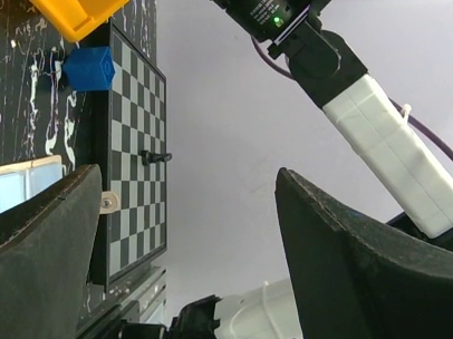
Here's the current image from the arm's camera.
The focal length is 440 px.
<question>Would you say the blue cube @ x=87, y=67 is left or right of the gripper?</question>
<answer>left</answer>
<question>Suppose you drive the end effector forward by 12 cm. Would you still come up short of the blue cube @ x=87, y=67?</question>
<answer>Yes.</answer>
